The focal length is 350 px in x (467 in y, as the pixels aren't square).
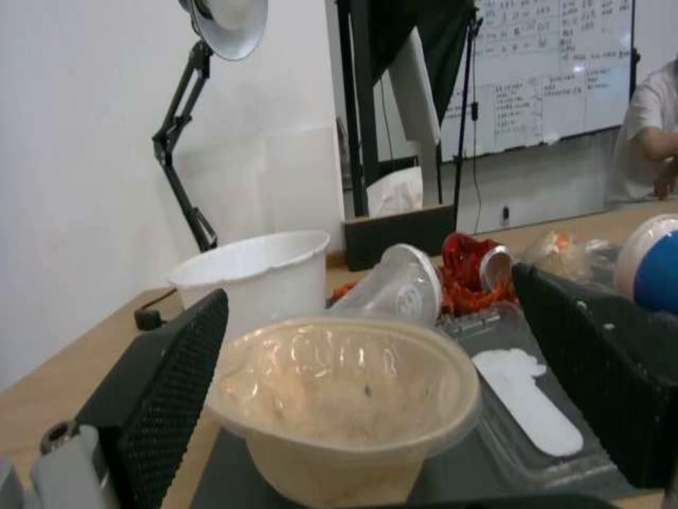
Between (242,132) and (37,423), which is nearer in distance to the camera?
(37,423)

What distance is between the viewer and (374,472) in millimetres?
194

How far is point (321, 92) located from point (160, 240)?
44.9 centimetres

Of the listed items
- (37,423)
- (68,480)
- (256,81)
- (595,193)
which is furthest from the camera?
(595,193)

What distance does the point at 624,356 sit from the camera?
7.1 centimetres

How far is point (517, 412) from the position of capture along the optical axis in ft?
0.918

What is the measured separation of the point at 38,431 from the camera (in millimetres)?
367

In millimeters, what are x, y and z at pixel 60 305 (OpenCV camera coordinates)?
(-671, 76, 808)

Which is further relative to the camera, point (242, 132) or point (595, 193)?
point (595, 193)

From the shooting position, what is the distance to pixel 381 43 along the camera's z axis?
100.9cm

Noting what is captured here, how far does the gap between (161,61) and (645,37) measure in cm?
326.7

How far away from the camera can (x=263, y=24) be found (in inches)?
20.10

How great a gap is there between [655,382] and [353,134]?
1.364 metres

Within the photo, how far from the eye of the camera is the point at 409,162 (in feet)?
8.909

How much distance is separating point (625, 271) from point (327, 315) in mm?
323

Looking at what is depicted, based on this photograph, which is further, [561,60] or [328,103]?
[561,60]

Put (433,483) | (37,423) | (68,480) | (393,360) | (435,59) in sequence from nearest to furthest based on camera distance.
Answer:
(68,480), (433,483), (393,360), (37,423), (435,59)

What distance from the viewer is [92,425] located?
0.071m

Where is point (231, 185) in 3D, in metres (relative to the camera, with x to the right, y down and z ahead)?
(-0.248, -0.129, 0.777)

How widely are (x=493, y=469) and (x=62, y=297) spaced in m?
0.957

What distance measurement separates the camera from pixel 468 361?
0.750ft

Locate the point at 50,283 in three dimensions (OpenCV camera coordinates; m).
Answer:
(-0.686, 0.038, 0.798)

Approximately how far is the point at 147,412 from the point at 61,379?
1.748 feet
